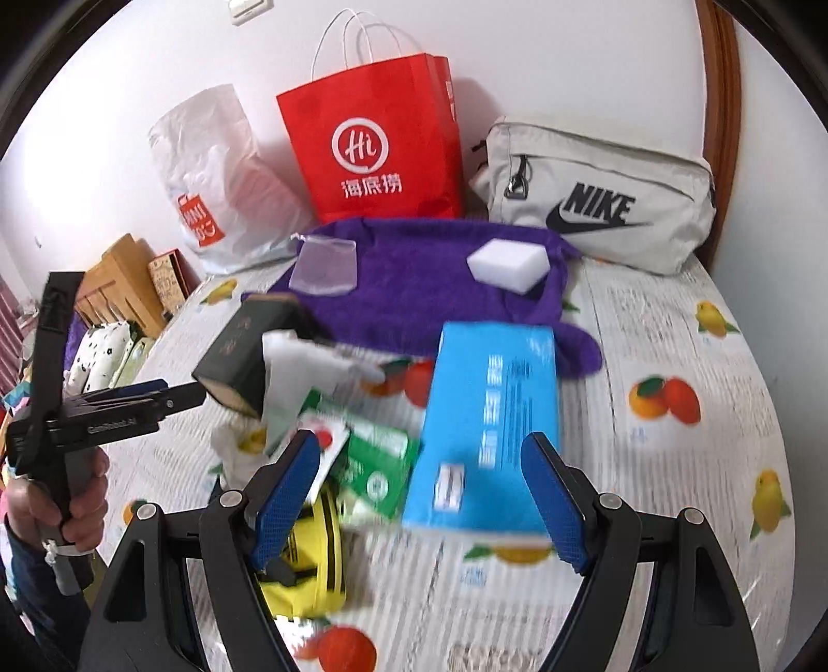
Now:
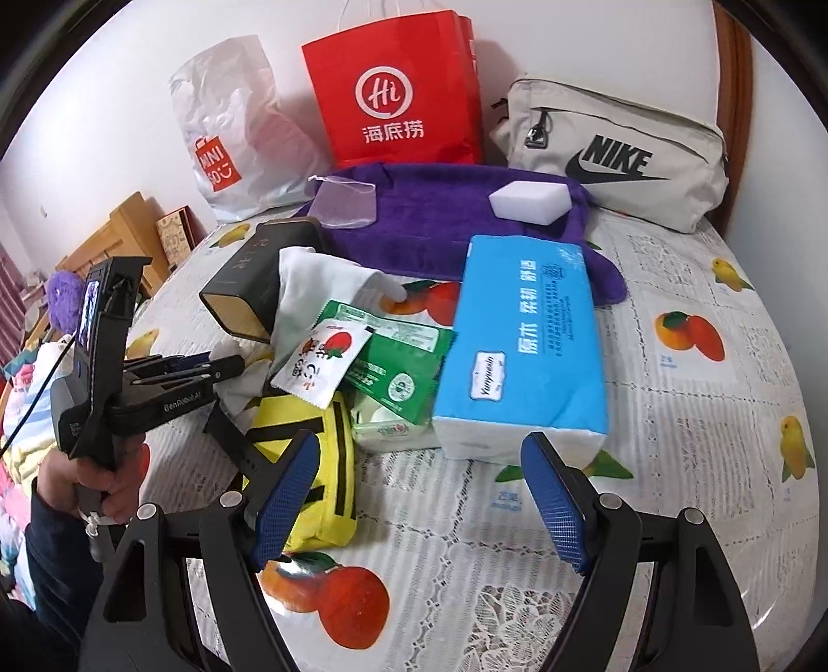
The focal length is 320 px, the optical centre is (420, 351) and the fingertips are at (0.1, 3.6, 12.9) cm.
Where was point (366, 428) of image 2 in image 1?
[349, 517]
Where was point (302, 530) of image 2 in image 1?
[301, 601]
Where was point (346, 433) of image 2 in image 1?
[333, 519]
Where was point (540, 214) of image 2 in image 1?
[517, 282]
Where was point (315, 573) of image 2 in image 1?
[314, 630]
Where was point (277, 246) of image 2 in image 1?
[260, 329]
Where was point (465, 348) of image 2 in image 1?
[431, 458]
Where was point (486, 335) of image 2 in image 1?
[451, 441]
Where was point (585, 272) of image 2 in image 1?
[553, 363]
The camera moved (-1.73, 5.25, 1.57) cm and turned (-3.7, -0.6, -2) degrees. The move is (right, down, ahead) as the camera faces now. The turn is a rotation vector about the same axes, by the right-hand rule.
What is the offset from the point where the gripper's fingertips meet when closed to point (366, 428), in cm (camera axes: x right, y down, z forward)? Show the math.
Match in image 1: (349, 517)
Lens distortion: too large to triangulate
Depth by eye ≈ 17.6 cm
Right of the camera = (x - centre x) · depth / focal length = (366 - 420) · 17.6 / 320 = -3.0 cm
Down from the camera = (y - centre y) · depth / focal length = (428 - 351) · 17.6 / 320 = 4.2 cm
Offset = (right, down, depth) - fingertips = (-3.0, 4.2, 17.6) - (0.1, 3.6, 12.9) = (-3.1, 0.6, 4.7) cm
Between the fingers? no
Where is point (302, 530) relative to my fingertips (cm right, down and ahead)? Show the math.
Match in image 1: (301, 601)
Lens distortion: too large to triangulate
Depth by eye ≈ 13.7 cm
Right of the camera ≈ -6.0 cm
Down from the camera ≈ 9.1 cm
Offset = (right, down, depth) - fingertips = (-6.0, 9.1, 13.7) - (0.1, 3.6, 12.9) = (-6.1, 5.5, 0.8) cm
Between the fingers? no
